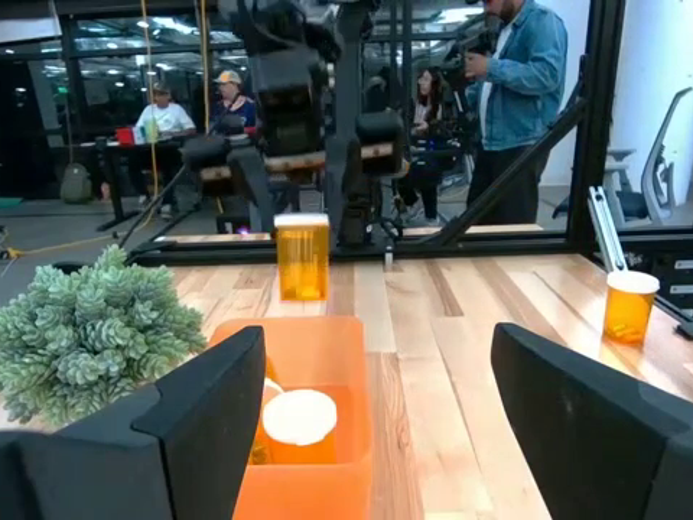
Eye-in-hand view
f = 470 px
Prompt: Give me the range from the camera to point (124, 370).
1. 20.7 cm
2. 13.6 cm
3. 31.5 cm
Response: 3

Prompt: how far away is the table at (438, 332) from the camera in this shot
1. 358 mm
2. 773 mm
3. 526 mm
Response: 3

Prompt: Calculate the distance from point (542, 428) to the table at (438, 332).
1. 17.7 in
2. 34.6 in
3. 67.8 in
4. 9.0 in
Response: 1

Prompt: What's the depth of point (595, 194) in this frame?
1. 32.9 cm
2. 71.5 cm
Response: 2

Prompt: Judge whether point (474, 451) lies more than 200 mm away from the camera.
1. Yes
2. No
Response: 1

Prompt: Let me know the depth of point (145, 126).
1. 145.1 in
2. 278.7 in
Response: 1

